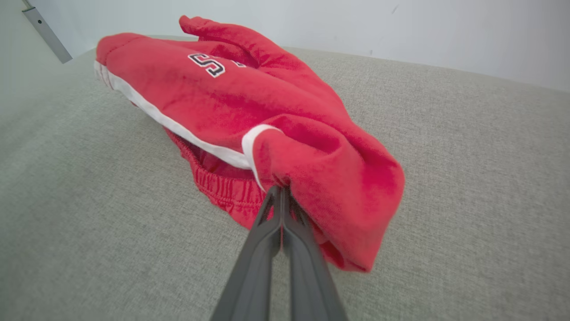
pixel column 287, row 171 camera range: 86 mm
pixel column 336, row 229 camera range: 85 mm
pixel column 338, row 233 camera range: 86 mm
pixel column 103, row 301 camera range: 117 mm
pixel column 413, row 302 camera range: 105 mm
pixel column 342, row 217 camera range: 84 mm
